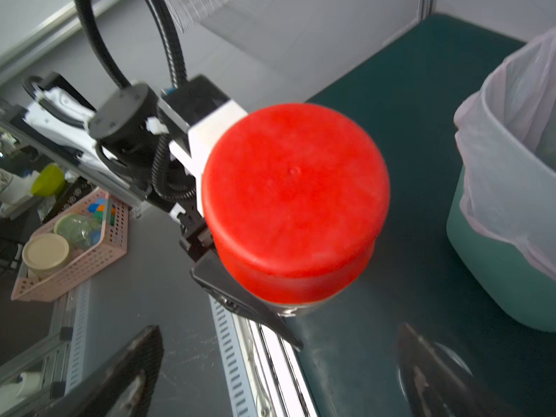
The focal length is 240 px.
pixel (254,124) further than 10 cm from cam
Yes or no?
no
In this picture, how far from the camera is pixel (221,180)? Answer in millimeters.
78 mm
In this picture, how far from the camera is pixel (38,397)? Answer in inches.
19.5 in
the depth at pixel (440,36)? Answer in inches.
24.8 in
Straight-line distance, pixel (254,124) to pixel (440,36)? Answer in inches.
31.8 in
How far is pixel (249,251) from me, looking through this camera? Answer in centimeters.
6.9 cm
